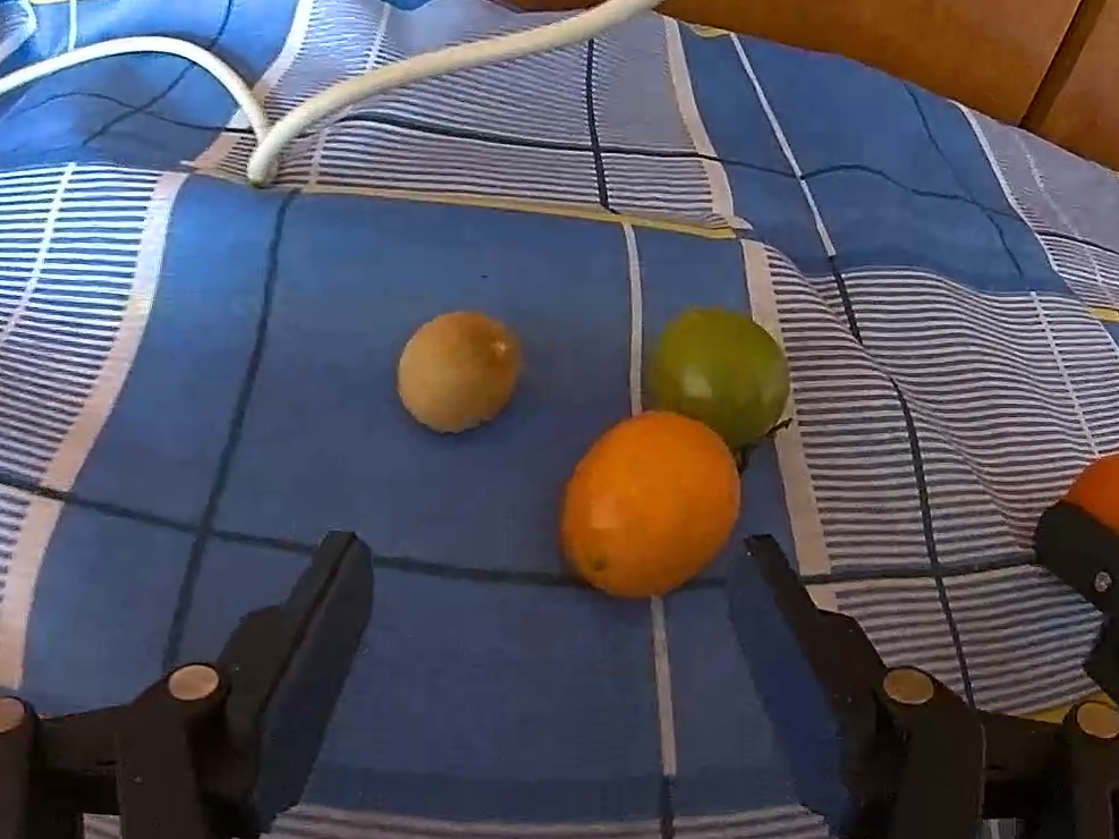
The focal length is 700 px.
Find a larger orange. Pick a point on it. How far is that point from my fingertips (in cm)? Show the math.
Where the fingertips would meet: at (545, 541), depth ≈ 13.1 cm
Larger orange: at (652, 503), depth ≈ 12.7 cm
Forward = object depth − fingertip depth = 12.7 − 13.1 = -0.4 cm
Right of the fingertips ≈ 2.0 cm
Down from the fingertips ≈ -0.8 cm
Straight-line distance = √(forward² + right² + down²) = √((-0.4)² + 2.0² + (-0.8)²) = 2.2 cm
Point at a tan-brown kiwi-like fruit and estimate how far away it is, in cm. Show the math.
Position in the image: (456, 365)
Opposite edges: (429, 428), (486, 315)
Span in pixels = √((486 − 429)² + (428 − 315)²) = 127 px
Actual span ≈ 2.8 cm
Depth = focal length × actual span ÷ span in pixels = 700 × 2.8 ÷ 127 = 15.4 cm
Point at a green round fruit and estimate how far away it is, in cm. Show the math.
Position in the image: (714, 371)
Opposite edges: (658, 340), (785, 406)
Span in pixels = √((785 − 658)² + (406 − 340)²) = 143 px
Actual span ≈ 3.3 cm
Depth = focal length × actual span ÷ span in pixels = 700 × 3.3 ÷ 143 = 16.2 cm
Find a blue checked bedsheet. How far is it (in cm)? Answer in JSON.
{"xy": [91, 381], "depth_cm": 14.5}
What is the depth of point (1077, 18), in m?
0.29
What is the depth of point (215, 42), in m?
0.26
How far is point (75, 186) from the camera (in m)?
0.17
